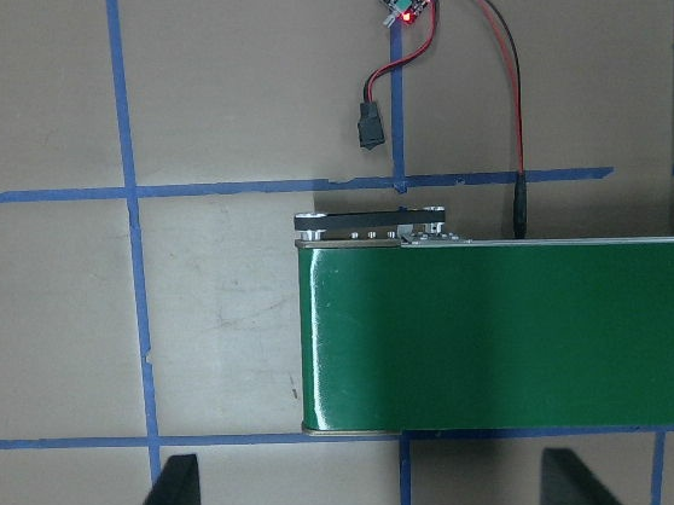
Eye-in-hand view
In camera coordinates, the spot at pixel (143, 328) has a depth of 520 mm.
The scene depth at the spot at pixel (106, 395) is 530 mm.
The spot at pixel (32, 125) appears at a camera distance of 494 mm.
The direct distance between the spot at pixel (106, 395) and the spot at pixel (303, 93) works out to 339 mm.
